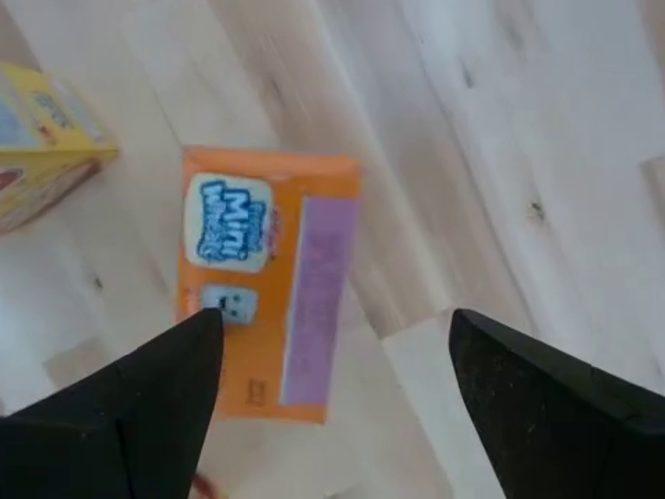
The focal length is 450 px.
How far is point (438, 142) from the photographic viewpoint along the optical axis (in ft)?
0.72

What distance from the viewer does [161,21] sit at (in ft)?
0.66

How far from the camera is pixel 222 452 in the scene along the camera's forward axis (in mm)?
255

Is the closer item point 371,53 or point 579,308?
point 371,53

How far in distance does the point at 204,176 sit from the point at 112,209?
13.4 cm

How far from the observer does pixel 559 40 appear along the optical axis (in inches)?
8.28

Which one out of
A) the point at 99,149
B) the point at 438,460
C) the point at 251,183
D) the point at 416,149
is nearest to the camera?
the point at 251,183

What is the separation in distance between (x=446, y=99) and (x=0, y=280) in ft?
0.81

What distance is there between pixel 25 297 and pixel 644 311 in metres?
0.32

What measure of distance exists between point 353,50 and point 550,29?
0.09 meters

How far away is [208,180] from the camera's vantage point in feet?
0.37

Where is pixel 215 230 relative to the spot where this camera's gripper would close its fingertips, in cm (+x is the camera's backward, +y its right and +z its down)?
(-0.3, -3.1, -2.4)

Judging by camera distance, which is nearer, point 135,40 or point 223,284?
point 223,284

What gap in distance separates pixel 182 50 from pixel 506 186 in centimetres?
16.8

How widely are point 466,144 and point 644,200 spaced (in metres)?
0.09

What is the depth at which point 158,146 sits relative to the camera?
214 millimetres

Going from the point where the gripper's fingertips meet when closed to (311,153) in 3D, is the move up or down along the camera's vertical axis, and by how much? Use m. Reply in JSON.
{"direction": "up", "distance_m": 0.066}

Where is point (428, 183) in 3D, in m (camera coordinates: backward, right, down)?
(-0.225, 0.046, -0.032)

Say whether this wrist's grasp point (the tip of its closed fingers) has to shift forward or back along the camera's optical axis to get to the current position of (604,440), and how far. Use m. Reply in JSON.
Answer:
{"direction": "back", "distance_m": 0.047}

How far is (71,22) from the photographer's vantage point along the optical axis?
0.654ft

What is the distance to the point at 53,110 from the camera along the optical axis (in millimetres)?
174

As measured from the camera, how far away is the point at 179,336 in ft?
0.28

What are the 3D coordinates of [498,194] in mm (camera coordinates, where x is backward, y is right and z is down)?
(-227, 80, -27)

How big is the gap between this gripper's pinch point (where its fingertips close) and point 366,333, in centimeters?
13.6

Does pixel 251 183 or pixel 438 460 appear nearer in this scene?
pixel 251 183

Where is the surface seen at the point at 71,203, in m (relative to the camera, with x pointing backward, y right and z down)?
(-0.218, -0.133, -0.024)

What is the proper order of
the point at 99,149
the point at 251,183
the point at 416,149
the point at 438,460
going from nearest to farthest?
the point at 251,183, the point at 99,149, the point at 416,149, the point at 438,460
